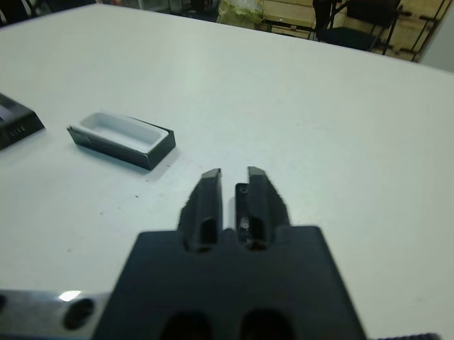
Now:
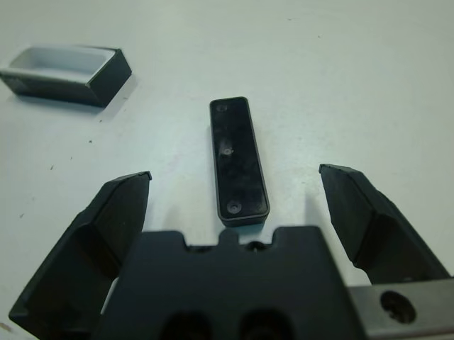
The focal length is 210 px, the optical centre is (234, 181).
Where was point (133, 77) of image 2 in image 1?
[175, 149]
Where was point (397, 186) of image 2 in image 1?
[371, 272]
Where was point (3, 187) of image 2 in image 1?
[56, 222]
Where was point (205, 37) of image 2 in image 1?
[233, 128]
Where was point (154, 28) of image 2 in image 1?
[195, 113]
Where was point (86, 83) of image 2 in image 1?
[146, 154]
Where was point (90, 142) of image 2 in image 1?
[136, 197]
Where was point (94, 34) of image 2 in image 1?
[147, 108]
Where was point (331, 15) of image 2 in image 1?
[328, 127]
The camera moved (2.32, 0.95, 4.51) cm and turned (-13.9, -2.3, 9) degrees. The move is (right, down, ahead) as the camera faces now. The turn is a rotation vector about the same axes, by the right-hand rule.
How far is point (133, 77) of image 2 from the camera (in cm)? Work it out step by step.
Same point in image 1: (175, 149)
Lens distortion: small
Without the rotation = (175, 149) rotated by (13.9, 2.3, -9) degrees = (172, 105)
Disparity in x = 172 - 133 = 39 px
Pixels from centre = 172 - 234 = -62 px
Depth = (focal length * move right - pixels from centre * move ahead) / disparity = (210 * 2.32 - (-62) * 4.51) / 39 = (487.2 - (-279.62)) / 39 = 766.82 / 39 = 19.7 cm
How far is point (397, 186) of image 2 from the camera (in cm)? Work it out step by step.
Same point in image 1: (371, 272)
Lens distortion: small
Without the rotation = (371, 272) rotated by (13.9, 2.3, -9) degrees = (383, 196)
Disparity in x = 383 - 397 = -14 px
Pixels from centre = 383 - 234 = 149 px
Depth = (focal length * move right - pixels from centre * move ahead) / disparity = (210 * 2.32 - 149 * 4.51) / (-14) = (487.2 - 671.99) / (-14) = -184.79 / (-14) = 13.2 cm
